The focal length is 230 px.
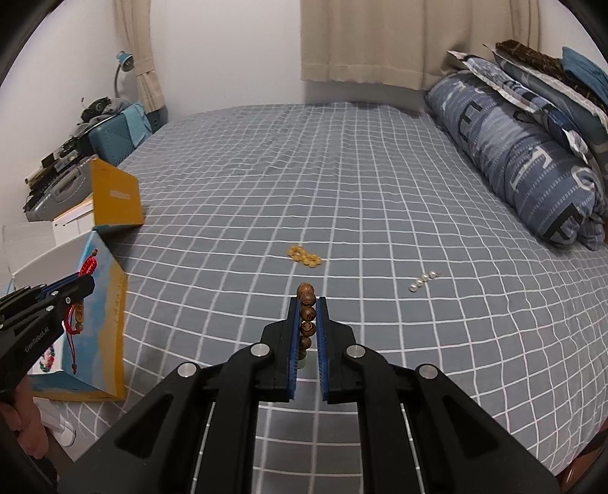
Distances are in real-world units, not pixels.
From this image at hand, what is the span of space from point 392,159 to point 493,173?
0.32 meters

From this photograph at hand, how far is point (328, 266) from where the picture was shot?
1.138ft

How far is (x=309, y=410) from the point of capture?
20.2 centimetres

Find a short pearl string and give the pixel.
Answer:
(413, 287)

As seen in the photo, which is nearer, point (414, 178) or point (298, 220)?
point (298, 220)

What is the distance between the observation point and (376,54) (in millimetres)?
682

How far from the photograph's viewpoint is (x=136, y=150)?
2.764 feet

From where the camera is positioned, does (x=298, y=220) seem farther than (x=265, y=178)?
No

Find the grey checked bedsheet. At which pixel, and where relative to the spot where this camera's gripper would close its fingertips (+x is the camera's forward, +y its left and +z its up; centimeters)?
[342,171], offset (46.6, -8.4, 23.7)

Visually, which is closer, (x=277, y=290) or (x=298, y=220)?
(x=277, y=290)

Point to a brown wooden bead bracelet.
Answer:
(306,315)

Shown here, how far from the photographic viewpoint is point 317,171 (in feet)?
1.95

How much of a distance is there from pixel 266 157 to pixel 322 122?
1.117 ft

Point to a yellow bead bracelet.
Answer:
(304,255)

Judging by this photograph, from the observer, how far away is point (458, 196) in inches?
19.69

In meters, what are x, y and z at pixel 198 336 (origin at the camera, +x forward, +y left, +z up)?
(0.263, 0.145, -0.115)

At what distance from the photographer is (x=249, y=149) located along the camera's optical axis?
733 millimetres

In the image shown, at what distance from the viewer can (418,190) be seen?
0.52 m

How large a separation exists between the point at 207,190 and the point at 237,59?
0.83 meters

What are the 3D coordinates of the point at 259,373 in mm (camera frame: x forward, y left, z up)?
(66, 16, -40)

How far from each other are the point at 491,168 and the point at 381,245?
1.573 feet
